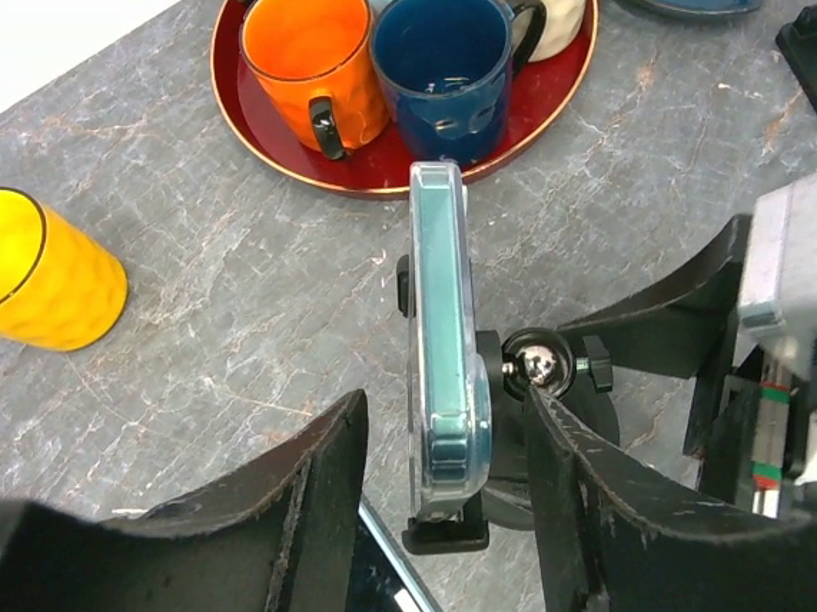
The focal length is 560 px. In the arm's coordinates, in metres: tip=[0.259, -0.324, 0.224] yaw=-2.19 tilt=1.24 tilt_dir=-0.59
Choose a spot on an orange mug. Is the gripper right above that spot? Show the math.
Orange mug: at (305, 35)
Spot straight below the gripper: (485, 483)
Error right in the image ≈ -0.117 m
Error up in the image ≈ 0.305 m
Image right, in the arm's axes = (cos(yaw), sin(yaw)) = (cos(-2.19), sin(-2.19)) = (-0.580, -0.814)
Image up, in the arm's axes = (-sin(yaw), cos(yaw)) = (0.814, -0.580)
Move = error right * image right + error up * image up = -0.117 * (-0.580, -0.814) + 0.305 * (0.814, -0.580) = (0.316, -0.082) m
Goal = tip + move = (0.259, -0.324) + (0.316, -0.082) = (0.575, -0.406) m
Length of the move = sqrt(0.316^2 + (-0.082)^2) = 0.326 m
Lined up (within 0.02 m)? 0.326 >= 0.02, so no
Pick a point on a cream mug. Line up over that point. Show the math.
Cream mug: at (560, 35)
Spot straight below the gripper: (485, 483)
Error right in the image ≈ 0.065 m
Error up in the image ≈ 0.310 m
Image right, in the arm's axes = (cos(yaw), sin(yaw)) = (cos(-2.19), sin(-2.19)) = (-0.580, -0.814)
Image up, in the arm's axes = (-sin(yaw), cos(yaw)) = (0.814, -0.580)
Move = error right * image right + error up * image up = 0.065 * (-0.580, -0.814) + 0.310 * (0.814, -0.580) = (0.215, -0.233) m
Goal = tip + move = (0.259, -0.324) + (0.215, -0.233) = (0.474, -0.557) m
Length of the move = sqrt(0.215^2 + (-0.233)^2) = 0.317 m
Lined up to begin with (within 0.02 m)? 0.317 >= 0.02, so no
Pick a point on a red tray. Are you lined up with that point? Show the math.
Red tray: at (375, 170)
Spot straight below the gripper: (485, 483)
Error right in the image ≈ -0.074 m
Error up in the image ≈ 0.225 m
Image right, in the arm's axes = (cos(yaw), sin(yaw)) = (cos(-2.19), sin(-2.19)) = (-0.580, -0.814)
Image up, in the arm's axes = (-sin(yaw), cos(yaw)) = (0.814, -0.580)
Move = error right * image right + error up * image up = -0.074 * (-0.580, -0.814) + 0.225 * (0.814, -0.580) = (0.226, -0.070) m
Goal = tip + move = (0.259, -0.324) + (0.226, -0.070) = (0.485, -0.394) m
Length of the move = sqrt(0.226^2 + (-0.070)^2) = 0.237 m
Lined up (within 0.02 m)? 0.237 >= 0.02, so no
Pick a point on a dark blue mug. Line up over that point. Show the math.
Dark blue mug: at (445, 63)
Spot straight below the gripper: (485, 483)
Error right in the image ≈ -0.018 m
Error up in the image ≈ 0.288 m
Image right, in the arm's axes = (cos(yaw), sin(yaw)) = (cos(-2.19), sin(-2.19)) = (-0.580, -0.814)
Image up, in the arm's axes = (-sin(yaw), cos(yaw)) = (0.814, -0.580)
Move = error right * image right + error up * image up = -0.018 * (-0.580, -0.814) + 0.288 * (0.814, -0.580) = (0.245, -0.152) m
Goal = tip + move = (0.259, -0.324) + (0.245, -0.152) = (0.504, -0.476) m
Length of the move = sqrt(0.245^2 + (-0.152)^2) = 0.288 m
Lined up to begin with (within 0.02 m)? 0.288 >= 0.02, so no
